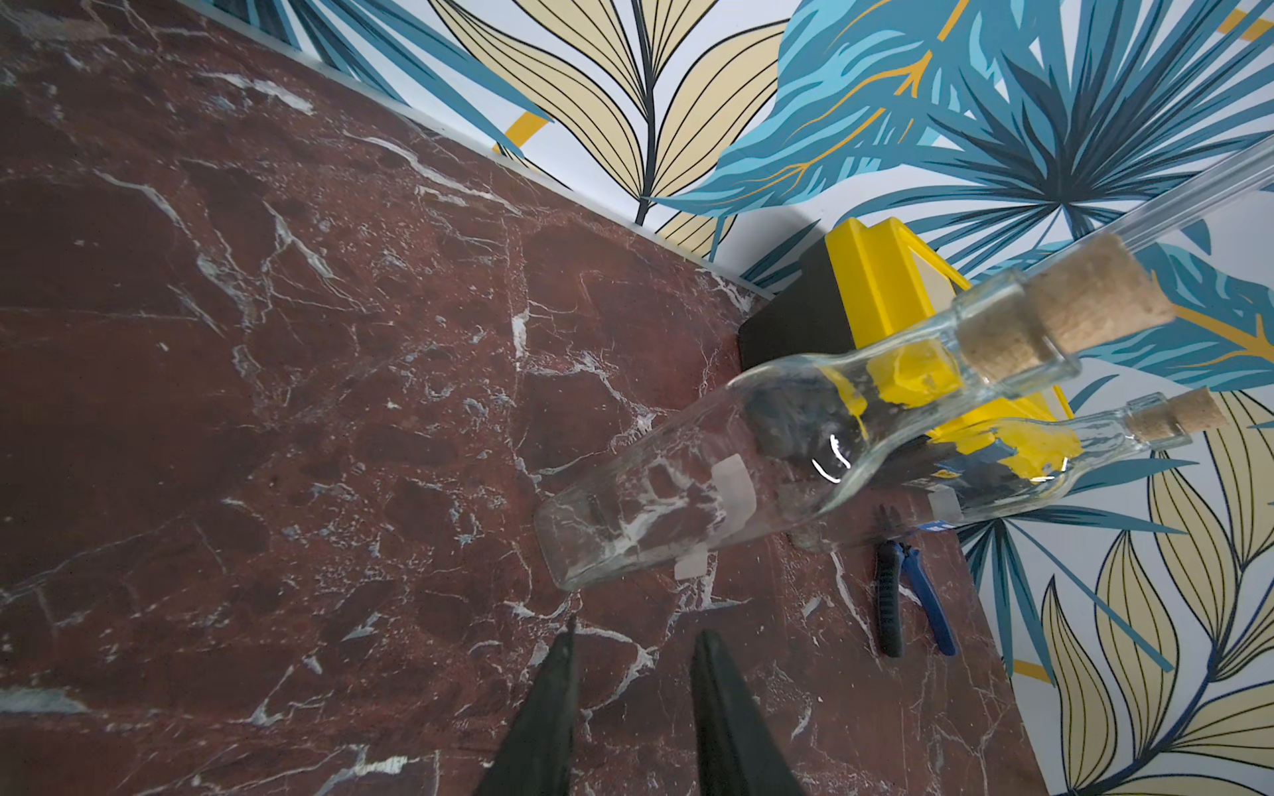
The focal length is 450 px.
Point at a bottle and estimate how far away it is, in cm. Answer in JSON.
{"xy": [780, 443], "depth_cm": 15.0}
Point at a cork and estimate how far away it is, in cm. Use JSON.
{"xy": [1095, 300], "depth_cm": 10.0}
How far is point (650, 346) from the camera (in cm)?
41.6
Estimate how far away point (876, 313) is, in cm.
34.7
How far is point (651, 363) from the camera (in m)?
0.41
